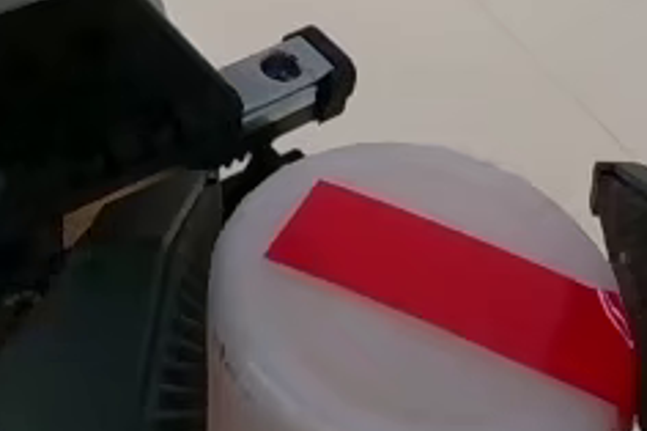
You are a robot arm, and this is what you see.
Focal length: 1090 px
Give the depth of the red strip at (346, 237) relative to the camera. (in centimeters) Depth: 9.5 cm.
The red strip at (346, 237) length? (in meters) Best guess, 0.031 m.
